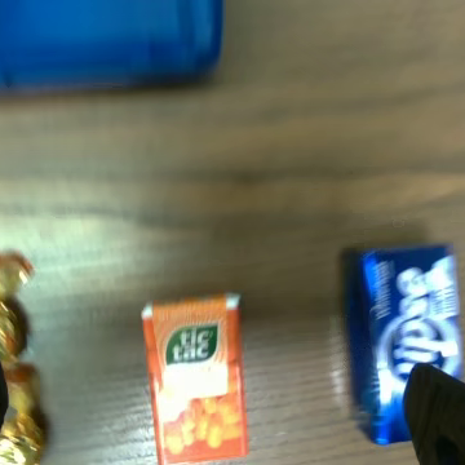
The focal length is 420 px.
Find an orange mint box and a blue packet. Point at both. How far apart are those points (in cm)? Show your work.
Orange mint box: pixel (189, 327), depth ≈ 16.0 cm
Blue packet: pixel (402, 315), depth ≈ 15.9 cm
Offset in the image plane ≈ 8.1 cm
Depth offset = 16.0 − 15.9 = 0.1 cm
Total distance = √(offset in the image plane² + depth offset²) = √(8.1² + 0.1²) = 8.1 cm
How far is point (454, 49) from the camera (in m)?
0.191
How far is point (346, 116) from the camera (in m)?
0.185
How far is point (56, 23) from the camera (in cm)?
17.0
